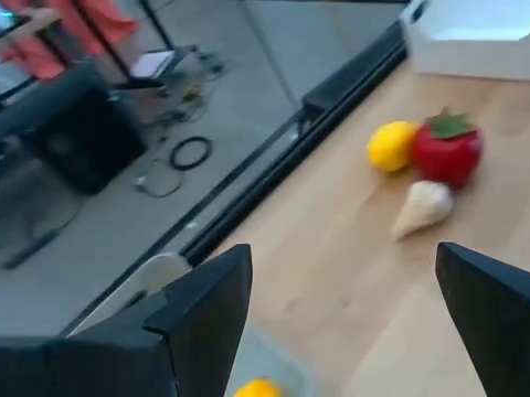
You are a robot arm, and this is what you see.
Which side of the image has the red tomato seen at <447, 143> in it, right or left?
Right.
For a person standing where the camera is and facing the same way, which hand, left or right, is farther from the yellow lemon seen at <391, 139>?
Left.
